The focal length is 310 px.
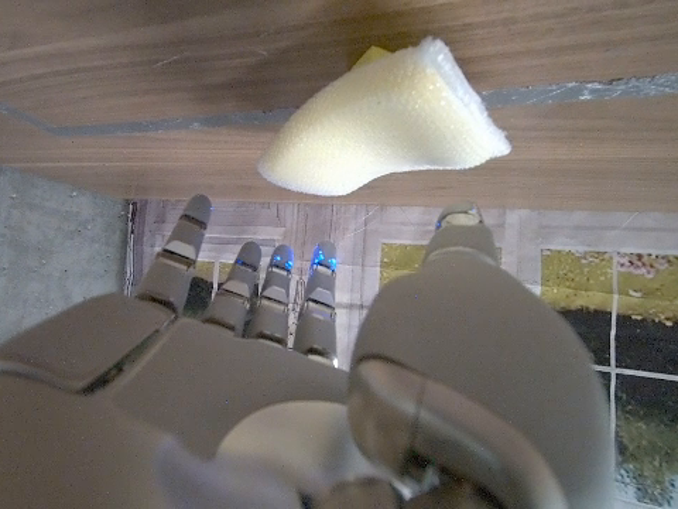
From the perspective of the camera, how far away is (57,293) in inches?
18.47

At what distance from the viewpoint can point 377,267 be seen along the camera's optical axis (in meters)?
0.470

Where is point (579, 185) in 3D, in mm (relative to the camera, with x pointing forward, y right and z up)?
(339, 232, 61)

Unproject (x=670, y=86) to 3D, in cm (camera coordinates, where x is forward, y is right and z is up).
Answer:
(18.3, 16.6, 7.8)

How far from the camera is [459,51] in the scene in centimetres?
16.1

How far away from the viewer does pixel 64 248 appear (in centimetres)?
47.9

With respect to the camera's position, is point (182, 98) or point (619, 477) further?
point (619, 477)

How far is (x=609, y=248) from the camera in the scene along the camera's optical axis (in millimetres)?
414

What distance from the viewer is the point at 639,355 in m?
0.400

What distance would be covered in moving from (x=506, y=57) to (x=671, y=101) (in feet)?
0.342

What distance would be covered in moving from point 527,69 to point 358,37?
8.7 cm

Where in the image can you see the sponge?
(386, 116)

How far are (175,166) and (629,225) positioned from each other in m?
0.533

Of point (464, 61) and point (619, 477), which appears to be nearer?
point (464, 61)

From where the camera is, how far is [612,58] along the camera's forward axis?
0.164m

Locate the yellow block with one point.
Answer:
(372,57)

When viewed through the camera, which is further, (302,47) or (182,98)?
(182,98)

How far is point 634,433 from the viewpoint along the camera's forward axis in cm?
39.1

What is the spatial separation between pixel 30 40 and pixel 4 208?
1.291 feet
